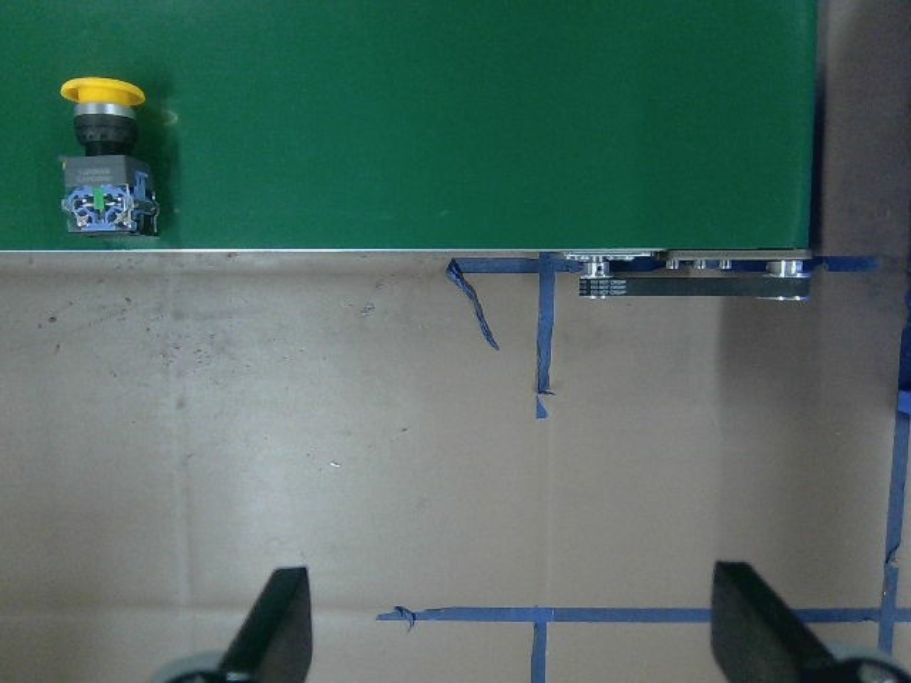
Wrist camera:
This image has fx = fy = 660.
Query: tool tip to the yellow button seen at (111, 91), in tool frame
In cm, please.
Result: Left by 19.4 cm / up by 16.7 cm / forward by 20.4 cm.
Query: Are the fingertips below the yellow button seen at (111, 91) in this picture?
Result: Yes.
